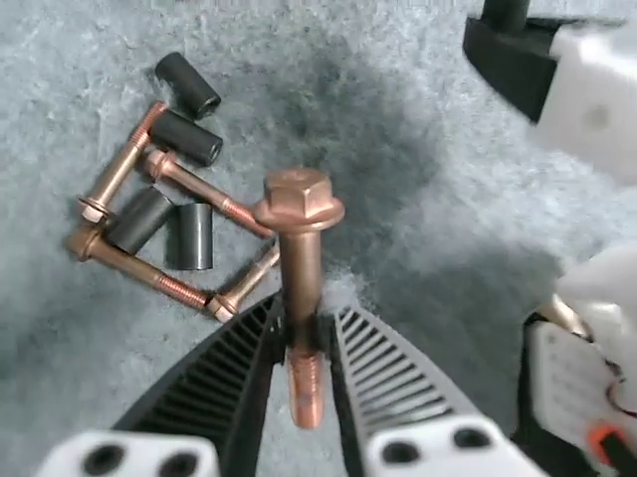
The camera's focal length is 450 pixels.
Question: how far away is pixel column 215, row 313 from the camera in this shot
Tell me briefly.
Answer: From the viewpoint of this photo, pixel column 215, row 313 is 23.7 cm away.

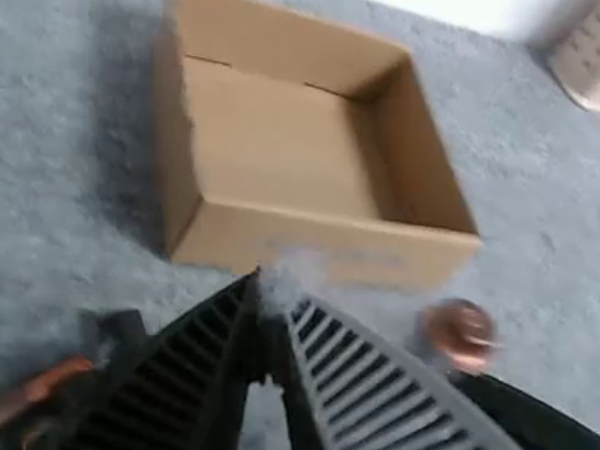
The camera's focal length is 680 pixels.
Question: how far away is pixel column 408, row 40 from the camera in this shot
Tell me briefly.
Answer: From the viewpoint of this photo, pixel column 408, row 40 is 55.6 cm away.

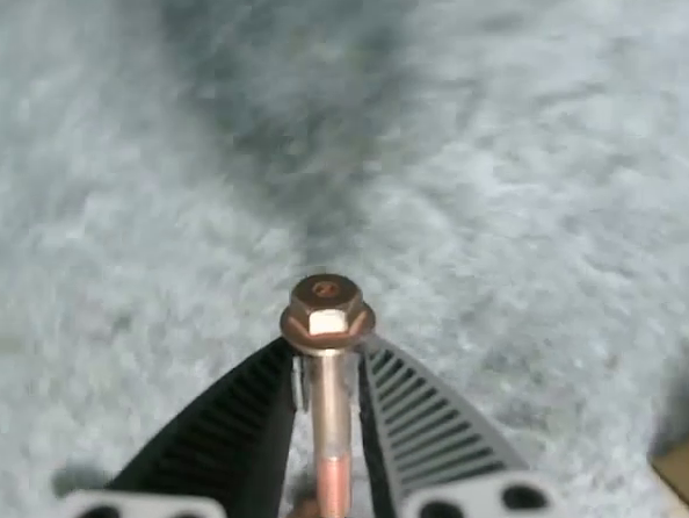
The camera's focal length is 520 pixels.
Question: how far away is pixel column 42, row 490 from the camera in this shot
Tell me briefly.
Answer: From the viewpoint of this photo, pixel column 42, row 490 is 16.3 cm away.

